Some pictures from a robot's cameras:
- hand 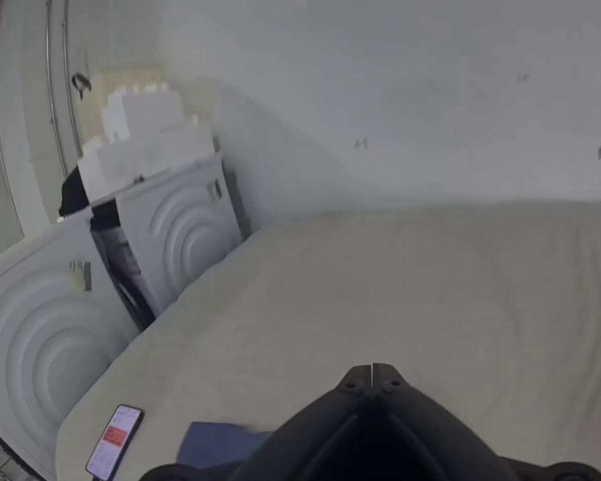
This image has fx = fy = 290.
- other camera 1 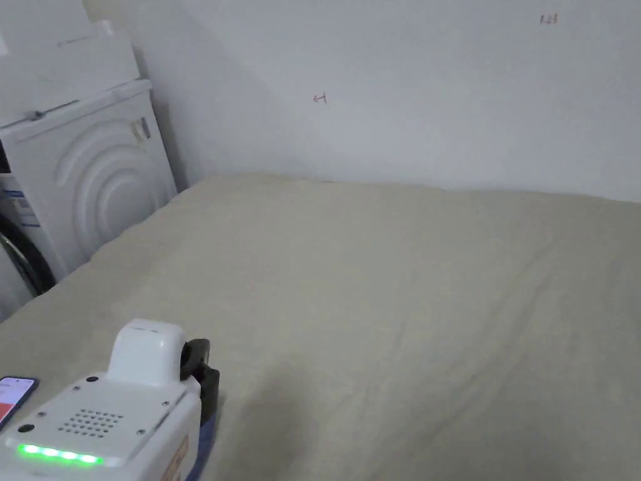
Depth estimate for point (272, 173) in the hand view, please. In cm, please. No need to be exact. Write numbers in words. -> one hundred thirty-two centimetres
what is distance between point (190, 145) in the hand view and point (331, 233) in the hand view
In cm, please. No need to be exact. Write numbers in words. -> seventy centimetres
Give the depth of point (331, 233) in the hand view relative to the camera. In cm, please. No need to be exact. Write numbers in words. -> ninety-seven centimetres
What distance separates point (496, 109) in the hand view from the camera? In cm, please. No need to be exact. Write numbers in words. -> eighty-two centimetres
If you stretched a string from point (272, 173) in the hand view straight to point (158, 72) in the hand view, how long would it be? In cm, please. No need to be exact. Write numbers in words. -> seventy-five centimetres
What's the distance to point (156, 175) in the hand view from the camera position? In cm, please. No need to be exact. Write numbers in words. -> ninety-eight centimetres
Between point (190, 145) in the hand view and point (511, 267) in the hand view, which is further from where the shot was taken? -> point (190, 145) in the hand view
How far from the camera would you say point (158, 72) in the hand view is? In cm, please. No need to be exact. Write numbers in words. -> one hundred fourteen centimetres
